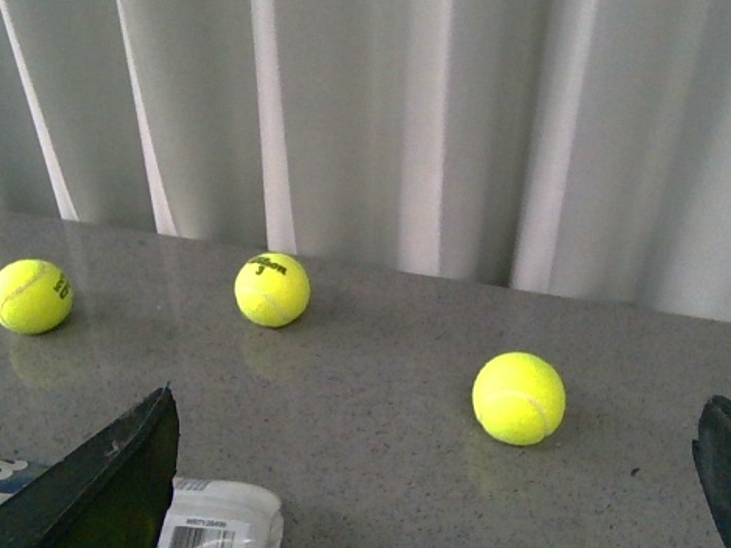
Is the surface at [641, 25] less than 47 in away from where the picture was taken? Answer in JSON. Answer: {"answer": true}
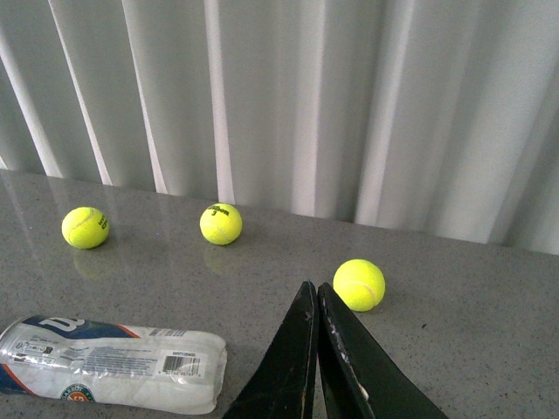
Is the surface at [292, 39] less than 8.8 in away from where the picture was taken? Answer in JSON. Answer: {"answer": false}
